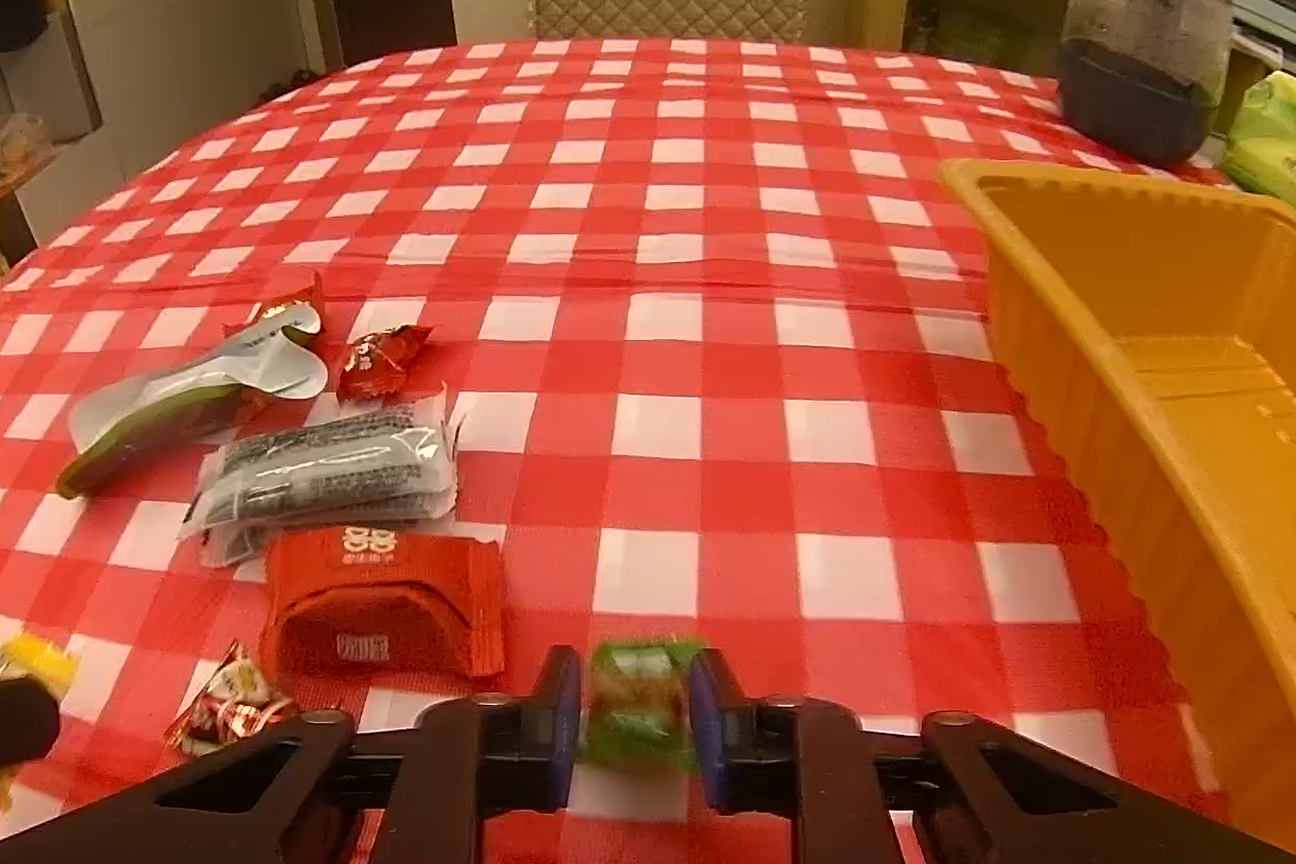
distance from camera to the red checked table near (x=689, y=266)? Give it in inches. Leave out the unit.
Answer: 11.9
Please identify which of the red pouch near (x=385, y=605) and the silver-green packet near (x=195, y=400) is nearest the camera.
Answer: red pouch
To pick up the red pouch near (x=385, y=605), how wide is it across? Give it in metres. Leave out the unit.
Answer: 0.036
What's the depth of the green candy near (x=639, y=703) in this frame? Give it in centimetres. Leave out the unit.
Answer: 12.7
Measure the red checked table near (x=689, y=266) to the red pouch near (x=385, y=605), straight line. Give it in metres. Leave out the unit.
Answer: 0.191
